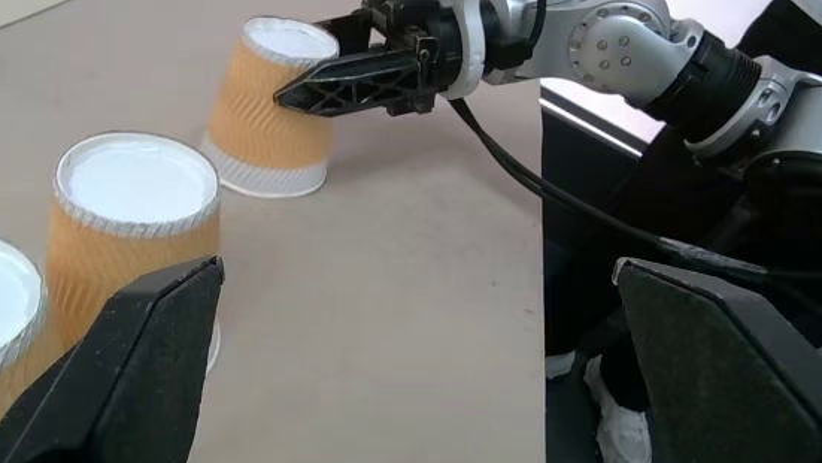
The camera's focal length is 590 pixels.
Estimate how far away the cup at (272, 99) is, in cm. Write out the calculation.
True size ≈ 10.6 cm
Edge pixels: (259, 197), (283, 17)
Apparent size = √((283 − 259)² + (197 − 17)²) = 182 px
Distance from the camera = focal length × true size / apparent size = 590 × 10.6 / 182 = 34.4 cm
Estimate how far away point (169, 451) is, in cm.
7.7
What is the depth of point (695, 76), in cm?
33.8
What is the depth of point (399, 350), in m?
0.32
